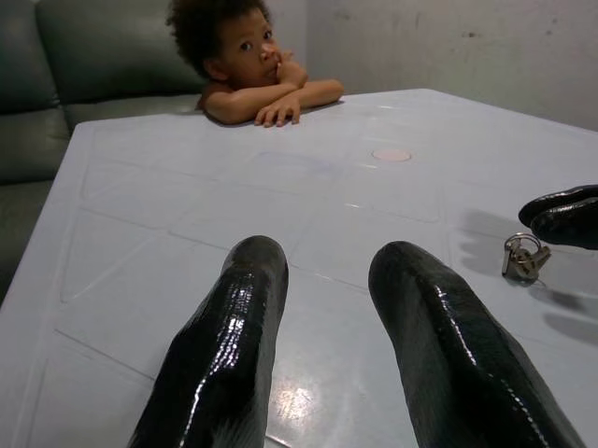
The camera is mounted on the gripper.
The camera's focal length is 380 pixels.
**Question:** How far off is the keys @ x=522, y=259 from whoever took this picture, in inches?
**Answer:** Approximately 10.1 in.

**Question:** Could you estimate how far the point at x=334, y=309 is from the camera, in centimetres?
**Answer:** Approximately 22.5 cm.

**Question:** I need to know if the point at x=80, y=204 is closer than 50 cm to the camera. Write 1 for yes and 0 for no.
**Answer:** 1

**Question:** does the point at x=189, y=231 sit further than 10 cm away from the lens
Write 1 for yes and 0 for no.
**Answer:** 1

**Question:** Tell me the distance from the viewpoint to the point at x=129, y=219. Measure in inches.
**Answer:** Approximately 13.0 in.

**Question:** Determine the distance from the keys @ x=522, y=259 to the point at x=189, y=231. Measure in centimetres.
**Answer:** Approximately 24.8 cm.

